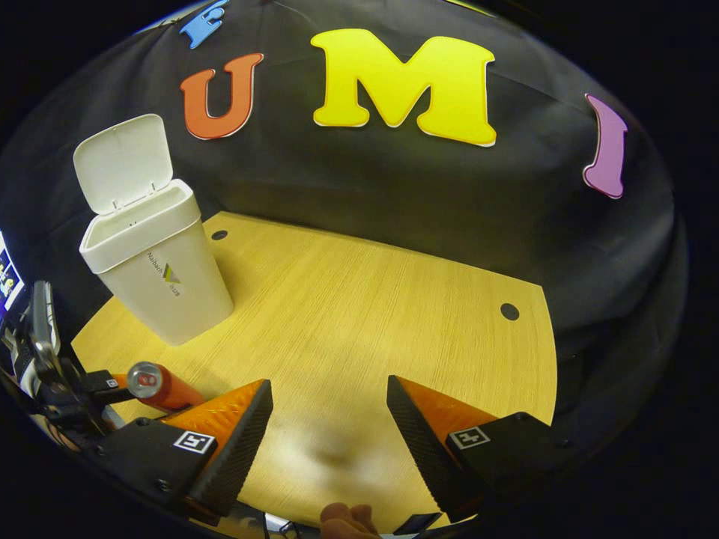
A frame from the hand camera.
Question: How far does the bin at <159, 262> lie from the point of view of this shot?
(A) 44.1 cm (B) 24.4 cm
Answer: (B) 24.4 cm

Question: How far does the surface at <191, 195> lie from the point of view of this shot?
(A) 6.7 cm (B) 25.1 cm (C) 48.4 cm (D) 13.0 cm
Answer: (B) 25.1 cm

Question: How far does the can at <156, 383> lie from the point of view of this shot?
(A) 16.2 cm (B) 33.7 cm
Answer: (A) 16.2 cm

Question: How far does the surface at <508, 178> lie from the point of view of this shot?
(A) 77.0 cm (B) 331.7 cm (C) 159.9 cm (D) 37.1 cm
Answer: (D) 37.1 cm

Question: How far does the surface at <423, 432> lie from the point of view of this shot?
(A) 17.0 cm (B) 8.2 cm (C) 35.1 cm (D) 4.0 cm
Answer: (B) 8.2 cm

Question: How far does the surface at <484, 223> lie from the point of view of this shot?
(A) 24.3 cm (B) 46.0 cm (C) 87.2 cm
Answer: (B) 46.0 cm

